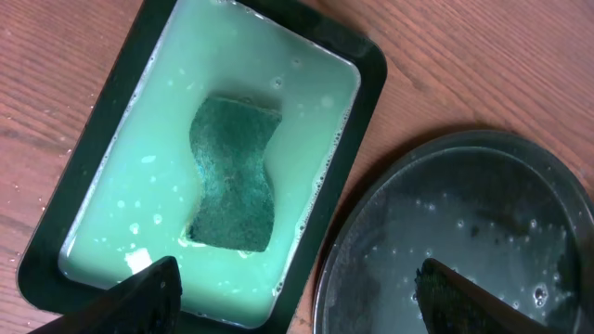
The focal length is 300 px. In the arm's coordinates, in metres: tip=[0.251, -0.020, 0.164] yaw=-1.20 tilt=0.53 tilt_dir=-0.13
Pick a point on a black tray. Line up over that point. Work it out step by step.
Black tray: at (57, 295)
Going straight down, the gripper lands at: (247, 211)
Gap right in the image ≈ -0.130 m
Gap up in the image ≈ -0.056 m
Image right, in the arm's axes = (cos(yaw), sin(yaw)) = (cos(-1.20), sin(-1.20)) = (0.362, -0.932)
Image up, in the arm's axes = (-sin(yaw), cos(yaw)) = (0.932, 0.362)
Move = gap right × image right + gap up × image up = -0.130 × (0.362, -0.932) + (-0.056) × (0.932, 0.362) = (-0.099, 0.101) m
New position = tip + move = (0.251, -0.020) + (-0.099, 0.101) = (0.152, 0.081) m
Length of the move = √((-0.099)² + 0.101²) = 0.141 m
Lined up before the move (within 0.02 m)? 0.141 ≥ 0.02, so no
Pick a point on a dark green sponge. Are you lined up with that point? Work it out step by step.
Dark green sponge: at (234, 125)
Going straight down, the gripper lands at: (247, 211)
Gap right in the image ≈ -0.011 m
Gap up in the image ≈ 0.066 m
Image right, in the arm's axes = (cos(yaw), sin(yaw)) = (cos(-1.20), sin(-1.20)) = (0.362, -0.932)
Image up, in the arm's axes = (-sin(yaw), cos(yaw)) = (0.932, 0.362)
Move = gap right × image right + gap up × image up = -0.011 × (0.362, -0.932) + 0.066 × (0.932, 0.362) = (0.058, 0.034) m
New position = tip + move = (0.251, -0.020) + (0.058, 0.034) = (0.309, 0.014) m
Length of the move = √(0.058² + 0.034²) = 0.067 m
Lined up (within 0.02 m)? 0.067 ≥ 0.02, so no
